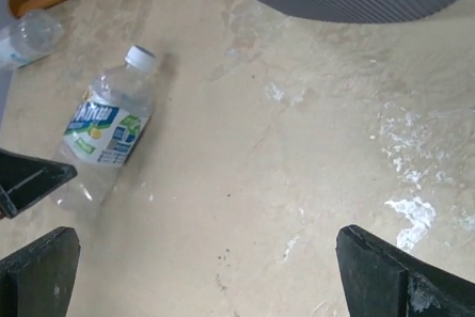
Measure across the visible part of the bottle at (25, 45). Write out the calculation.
True size ~ 6.0 cm
Edge pixels: (11, 24), (34, 59)
Size in the image = sqrt((34 - 11)**2 + (59 - 24)**2) = 42 px
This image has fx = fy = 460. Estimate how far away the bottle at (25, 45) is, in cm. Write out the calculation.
Depth = focal length * true size / size in the image = 460 * 6.0 / 42 = 65.7 cm
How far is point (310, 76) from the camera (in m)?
0.378
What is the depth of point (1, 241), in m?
0.772
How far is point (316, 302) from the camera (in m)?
0.346
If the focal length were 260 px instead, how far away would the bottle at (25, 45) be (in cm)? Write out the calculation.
Depth = focal length * true size / size in the image = 260 * 6.0 / 42 = 37.1 cm
